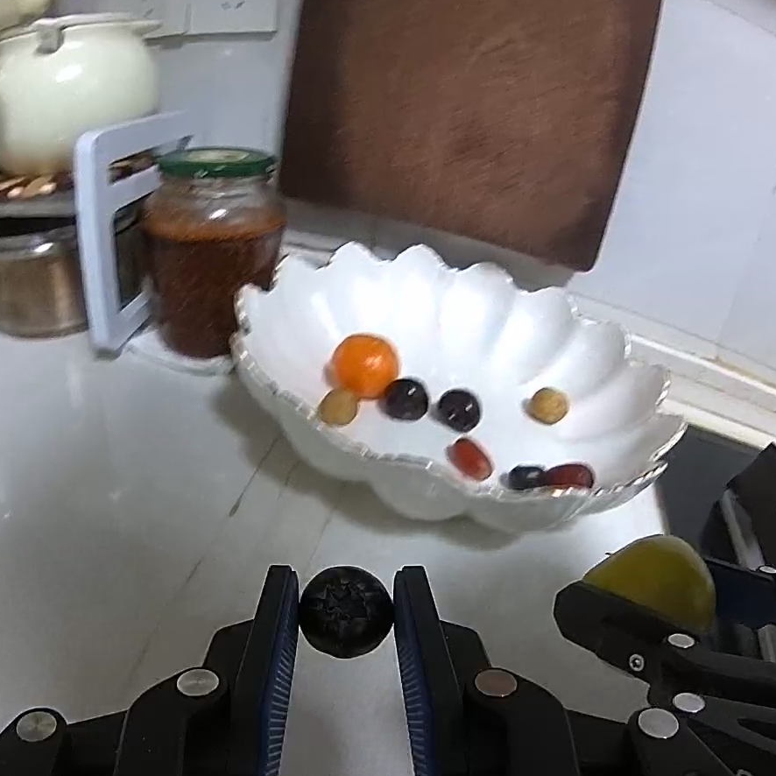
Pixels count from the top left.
1. A horizontal line sweeps down the photo from the top edge. Which of the small dark round fruit seen at 343,610 or the green-lidded jar does it touch first?
the green-lidded jar
2. If the wrist rolled 180 degrees so the camera is upside down, would the green-lidded jar show up to the left or right of the small dark round fruit seen at 343,610?
right
3. Which way would a fan aimed from the green-lidded jar at the small dark round fruit seen at 343,610 push the air, left or right as seen by the camera?
right
4. If the gripper always grabs whichever remaining object is closest to the camera, would it grab the small dark round fruit seen at 343,610 later than the green-lidded jar?
no
5. Would the lens need a longer focus distance for the small dark round fruit seen at 343,610 than for the green-lidded jar?
no
